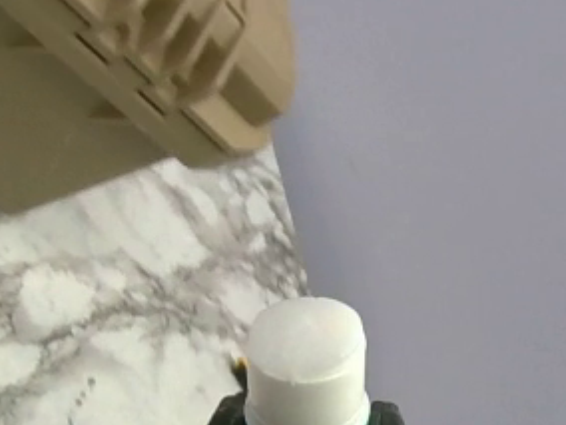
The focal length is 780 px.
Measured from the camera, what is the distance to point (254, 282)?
77.3cm

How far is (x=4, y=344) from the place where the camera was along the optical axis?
48.2 centimetres

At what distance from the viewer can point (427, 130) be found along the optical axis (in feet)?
2.848

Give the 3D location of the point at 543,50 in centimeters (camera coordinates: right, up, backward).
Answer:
(27.0, 16.7, -81.6)

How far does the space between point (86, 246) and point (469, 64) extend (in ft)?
1.559

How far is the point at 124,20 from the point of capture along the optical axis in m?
0.365

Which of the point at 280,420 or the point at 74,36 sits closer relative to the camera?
the point at 280,420

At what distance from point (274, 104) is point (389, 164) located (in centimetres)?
47.8

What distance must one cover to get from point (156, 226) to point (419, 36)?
1.304 ft

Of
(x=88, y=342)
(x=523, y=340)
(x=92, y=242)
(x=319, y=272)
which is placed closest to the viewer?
(x=88, y=342)

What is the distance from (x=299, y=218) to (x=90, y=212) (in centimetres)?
37.1

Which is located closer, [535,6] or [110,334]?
[110,334]

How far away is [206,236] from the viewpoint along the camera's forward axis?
72.5 cm

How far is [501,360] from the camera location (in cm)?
79.3

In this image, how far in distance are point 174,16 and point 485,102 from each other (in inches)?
21.51

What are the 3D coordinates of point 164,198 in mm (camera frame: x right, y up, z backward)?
(-100, 10, -688)

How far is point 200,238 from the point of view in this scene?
717 mm

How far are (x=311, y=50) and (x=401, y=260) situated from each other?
27.5 centimetres

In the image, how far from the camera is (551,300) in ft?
2.548

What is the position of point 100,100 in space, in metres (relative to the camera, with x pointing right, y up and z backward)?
(-0.091, 0.055, -0.415)

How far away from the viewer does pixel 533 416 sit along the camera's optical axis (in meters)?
0.769

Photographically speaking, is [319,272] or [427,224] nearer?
[427,224]

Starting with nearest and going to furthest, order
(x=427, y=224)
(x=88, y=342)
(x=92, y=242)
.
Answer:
(x=88, y=342) → (x=92, y=242) → (x=427, y=224)
